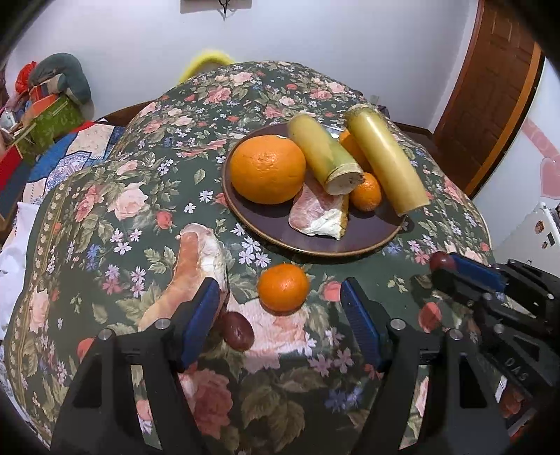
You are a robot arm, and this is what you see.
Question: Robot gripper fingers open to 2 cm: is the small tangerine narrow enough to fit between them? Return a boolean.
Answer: false

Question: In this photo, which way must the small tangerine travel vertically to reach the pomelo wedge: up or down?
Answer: up

